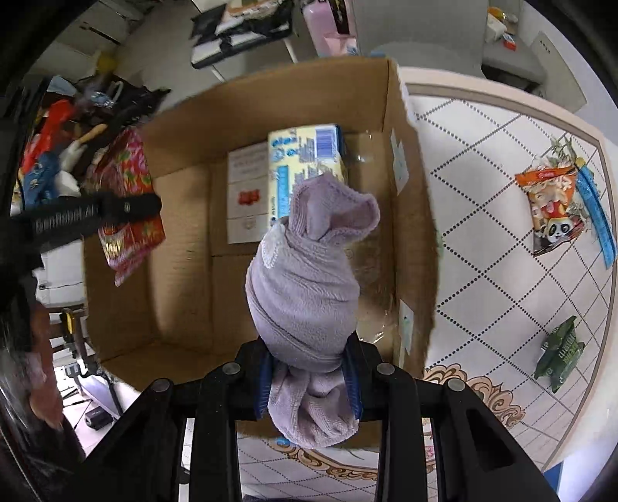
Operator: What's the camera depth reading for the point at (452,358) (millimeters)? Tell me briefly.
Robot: The camera depth at the point at (452,358) is 207 millimetres.
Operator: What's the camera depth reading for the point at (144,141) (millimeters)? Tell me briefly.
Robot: The camera depth at the point at (144,141) is 180 millimetres.
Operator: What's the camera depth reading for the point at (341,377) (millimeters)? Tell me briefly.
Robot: The camera depth at the point at (341,377) is 101 millimetres.
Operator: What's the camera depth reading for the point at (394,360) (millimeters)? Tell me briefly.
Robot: The camera depth at the point at (394,360) is 198 millimetres.
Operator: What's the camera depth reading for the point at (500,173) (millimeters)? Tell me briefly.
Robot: The camera depth at the point at (500,173) is 183 millimetres.
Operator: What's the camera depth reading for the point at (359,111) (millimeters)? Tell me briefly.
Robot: The camera depth at the point at (359,111) is 175 millimetres.
